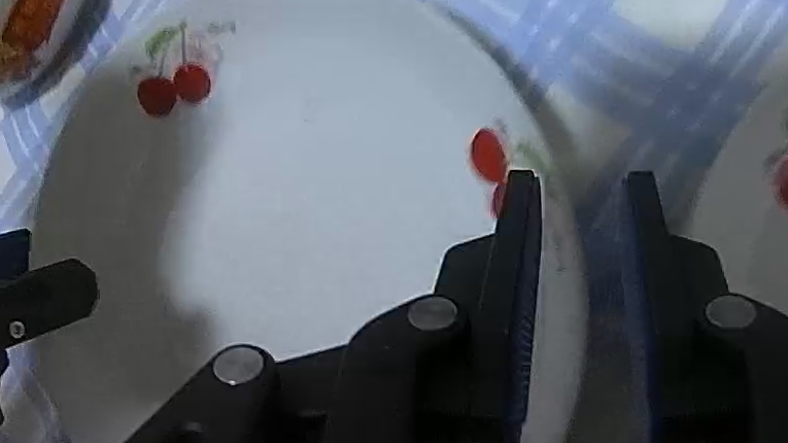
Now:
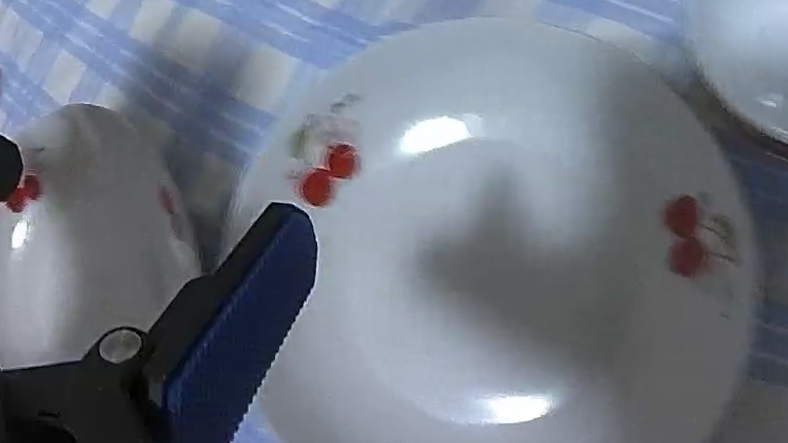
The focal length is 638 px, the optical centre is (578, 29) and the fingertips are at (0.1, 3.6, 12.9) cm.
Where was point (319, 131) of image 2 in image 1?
out of view
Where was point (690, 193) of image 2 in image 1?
out of view
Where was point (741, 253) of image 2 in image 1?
out of view
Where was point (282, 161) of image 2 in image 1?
[770, 136]
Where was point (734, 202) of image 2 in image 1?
out of view
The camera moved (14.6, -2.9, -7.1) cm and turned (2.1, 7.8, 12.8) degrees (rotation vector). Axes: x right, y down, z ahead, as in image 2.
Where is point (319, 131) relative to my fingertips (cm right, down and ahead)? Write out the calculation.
Same point in image 1: out of view, so can't triangulate
Depth by eye ~ 23.3 cm
Right of the camera ~ -10.2 cm
Down from the camera ~ 4.0 cm
Offset = (right, down, depth) - fingertips = (-10.2, 4.0, 23.3) - (0.1, 3.6, 12.9) = (-10.3, 0.4, 10.4) cm
If I closed now, would that point be between the fingertips? no
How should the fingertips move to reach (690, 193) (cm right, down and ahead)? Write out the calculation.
Same point in image 1: out of view, so can't triangulate
Depth by eye ~ 21.1 cm
Right of the camera ~ 3.8 cm
Down from the camera ~ 5.6 cm
Offset = (right, down, depth) - fingertips = (3.8, 5.6, 21.1) - (0.1, 3.6, 12.9) = (3.7, 2.0, 8.2) cm
If I closed now, would that point be between the fingertips? no
